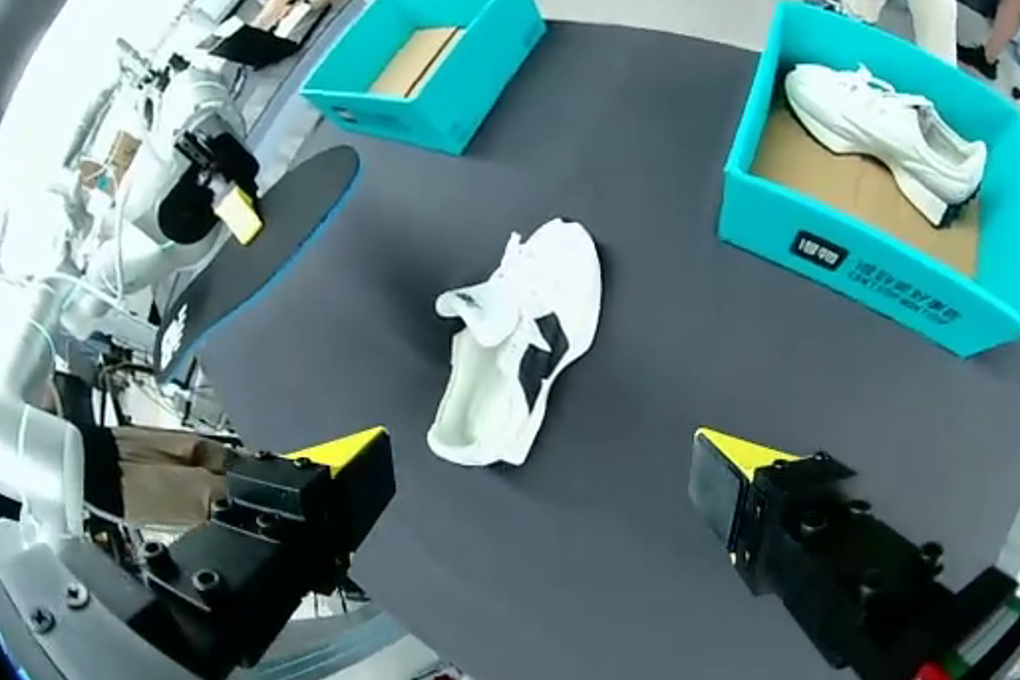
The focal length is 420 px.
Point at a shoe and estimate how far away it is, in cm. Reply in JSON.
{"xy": [533, 317], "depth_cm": 40.9}
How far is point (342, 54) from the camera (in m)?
0.688
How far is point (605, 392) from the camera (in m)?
0.444
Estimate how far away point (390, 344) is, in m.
0.558
